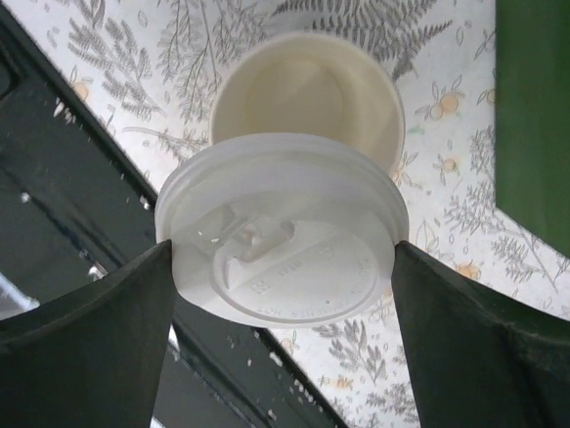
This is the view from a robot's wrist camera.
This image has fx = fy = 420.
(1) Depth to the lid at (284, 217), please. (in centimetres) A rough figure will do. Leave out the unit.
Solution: 13
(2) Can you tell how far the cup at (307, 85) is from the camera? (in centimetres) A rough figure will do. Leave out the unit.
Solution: 26
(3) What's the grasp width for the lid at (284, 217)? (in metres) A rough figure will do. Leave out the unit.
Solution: 0.08
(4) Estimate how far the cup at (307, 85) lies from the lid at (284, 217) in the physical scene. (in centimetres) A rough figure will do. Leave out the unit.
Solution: 15
